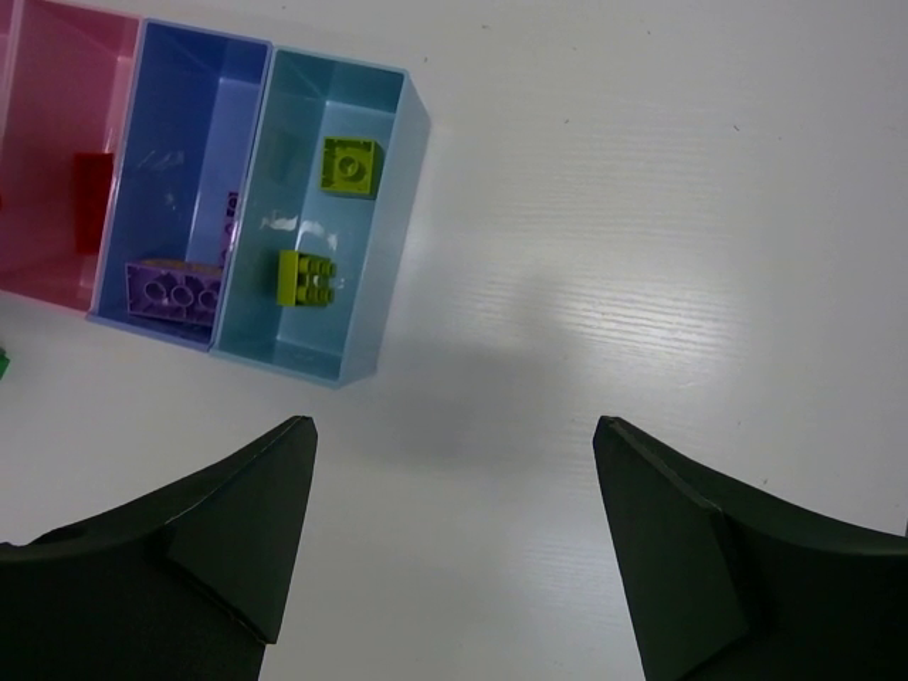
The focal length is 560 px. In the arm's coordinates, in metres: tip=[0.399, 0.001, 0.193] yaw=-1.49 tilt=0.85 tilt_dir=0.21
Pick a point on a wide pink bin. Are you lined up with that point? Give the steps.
Wide pink bin: pixel (74, 53)
Going straight down, the gripper lands at: (502, 378)
Offset right in the picture ≈ -0.258 m
Offset up in the picture ≈ 0.199 m
Picture right, in the arm's axes = (cos(yaw), sin(yaw)) = (cos(-1.49), sin(-1.49)) = (0.081, -0.997)
Picture up, in the arm's axes = (-sin(yaw), cos(yaw)) = (0.997, 0.081)
Move = offset right × picture right + offset up × picture up = -0.258 × (0.081, -0.997) + 0.199 × (0.997, 0.081) = (0.178, 0.273) m
Goal = tip + move = (0.399, 0.001) + (0.178, 0.273) = (0.577, 0.274) m
Length of the move = √(0.178² + 0.273²) = 0.326 m
Lined up (within 0.02 m)? 0.326 ≥ 0.02, so no
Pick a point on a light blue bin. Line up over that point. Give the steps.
Light blue bin: pixel (319, 98)
Going straight down, the gripper lands at: (502, 378)
Offset right in the picture ≈ -0.111 m
Offset up in the picture ≈ 0.174 m
Picture right, in the arm's axes = (cos(yaw), sin(yaw)) = (cos(-1.49), sin(-1.49)) = (0.081, -0.997)
Picture up, in the arm's axes = (-sin(yaw), cos(yaw)) = (0.997, 0.081)
Move = offset right × picture right + offset up × picture up = -0.111 × (0.081, -0.997) + 0.174 × (0.997, 0.081) = (0.164, 0.125) m
Goal = tip + move = (0.399, 0.001) + (0.164, 0.125) = (0.563, 0.126) m
Length of the move = √(0.164² + 0.125²) = 0.206 m
Lined up to begin with (within 0.02 m)? 0.206 ≥ 0.02, so no
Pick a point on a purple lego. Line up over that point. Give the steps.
Purple lego: pixel (168, 290)
Going straight down, the gripper lands at: (502, 378)
Offset right in the picture ≈ -0.194 m
Offset up in the picture ≈ 0.054 m
Picture right, in the arm's axes = (cos(yaw), sin(yaw)) = (cos(-1.49), sin(-1.49)) = (0.081, -0.997)
Picture up, in the arm's axes = (-sin(yaw), cos(yaw)) = (0.997, 0.081)
Move = offset right × picture right + offset up × picture up = -0.194 × (0.081, -0.997) + 0.054 × (0.997, 0.081) = (0.038, 0.198) m
Goal = tip + move = (0.399, 0.001) + (0.038, 0.198) = (0.437, 0.199) m
Length of the move = √(0.038² + 0.198²) = 0.202 m
Lined up to begin with (within 0.02 m)? 0.202 ≥ 0.02, so no
